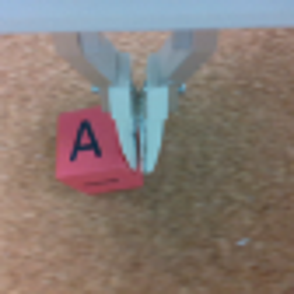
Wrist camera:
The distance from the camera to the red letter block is 0.172 metres.
